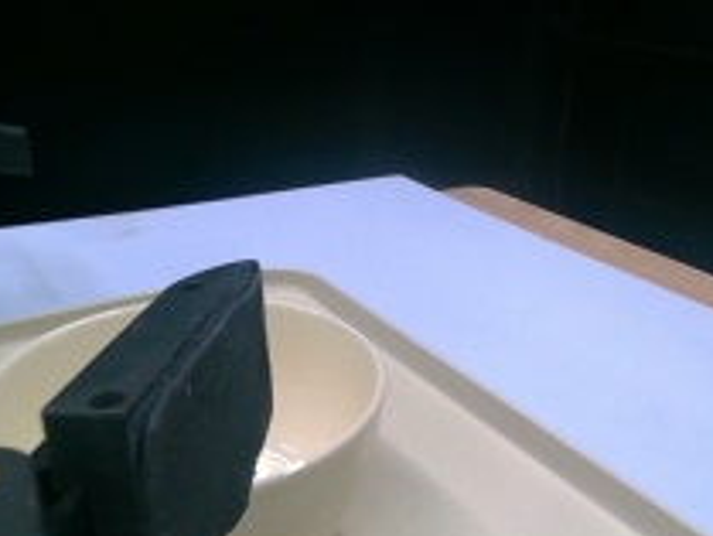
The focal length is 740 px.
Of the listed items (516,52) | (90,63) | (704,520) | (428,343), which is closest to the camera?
(704,520)

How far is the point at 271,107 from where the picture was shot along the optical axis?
1.189 metres

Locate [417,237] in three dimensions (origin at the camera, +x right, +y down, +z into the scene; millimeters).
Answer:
(48, -23, 560)

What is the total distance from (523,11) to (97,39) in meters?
0.801

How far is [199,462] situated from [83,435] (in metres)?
0.014

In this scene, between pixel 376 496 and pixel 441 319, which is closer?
pixel 376 496

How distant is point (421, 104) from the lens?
134.9cm

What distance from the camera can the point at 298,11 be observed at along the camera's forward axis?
1.162 m

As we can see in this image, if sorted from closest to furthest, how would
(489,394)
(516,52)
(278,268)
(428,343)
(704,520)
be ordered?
(704,520) < (489,394) < (428,343) < (278,268) < (516,52)

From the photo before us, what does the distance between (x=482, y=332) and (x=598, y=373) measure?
0.234ft

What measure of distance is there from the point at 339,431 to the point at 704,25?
1.458 metres

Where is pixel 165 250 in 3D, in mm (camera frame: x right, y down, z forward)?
(-126, -12, 523)

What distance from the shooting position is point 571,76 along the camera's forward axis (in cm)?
152.4

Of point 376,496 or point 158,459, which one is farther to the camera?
point 376,496

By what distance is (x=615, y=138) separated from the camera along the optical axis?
1582mm

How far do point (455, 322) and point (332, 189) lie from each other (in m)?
0.268

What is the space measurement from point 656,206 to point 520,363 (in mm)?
1321

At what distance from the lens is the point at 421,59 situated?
132.0cm

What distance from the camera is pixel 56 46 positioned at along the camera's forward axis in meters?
0.998

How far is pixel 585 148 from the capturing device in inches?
62.97

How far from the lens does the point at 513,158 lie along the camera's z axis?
4.979 feet

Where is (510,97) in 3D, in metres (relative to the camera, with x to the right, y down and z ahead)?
(0.314, -0.347, 1.475)

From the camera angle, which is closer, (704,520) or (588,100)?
(704,520)
